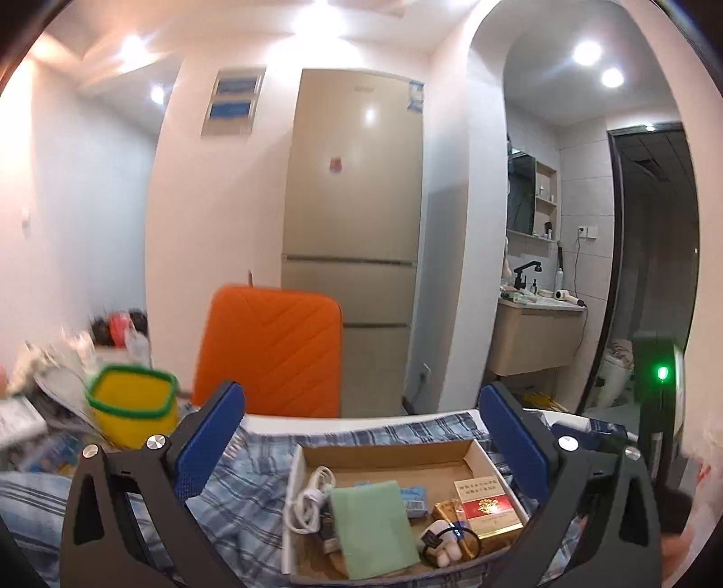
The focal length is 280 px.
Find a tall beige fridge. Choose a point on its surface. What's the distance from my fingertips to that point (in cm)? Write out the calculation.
Where the fingertips would meet: at (359, 374), depth ≈ 13.1 cm
Tall beige fridge: at (355, 162), depth ≈ 94.0 cm
Forward = object depth - fingertip depth = 94.0 - 13.1 = 80.9 cm
Right of the fingertips ≈ -1.8 cm
Down from the fingertips ≈ -55.4 cm
Distance = sqrt(forward^2 + right^2 + down^2) = sqrt(80.9^2 + (-1.8)^2 + (-55.4)^2) = 98.1 cm
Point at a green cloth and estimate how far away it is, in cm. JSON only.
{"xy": [373, 527], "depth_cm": 18.9}
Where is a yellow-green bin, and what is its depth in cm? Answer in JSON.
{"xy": [131, 400], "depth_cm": 29.0}
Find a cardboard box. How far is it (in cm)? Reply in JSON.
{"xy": [433, 466], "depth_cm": 32.8}
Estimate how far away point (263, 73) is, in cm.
117.4
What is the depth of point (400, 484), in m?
0.296
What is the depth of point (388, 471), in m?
0.318
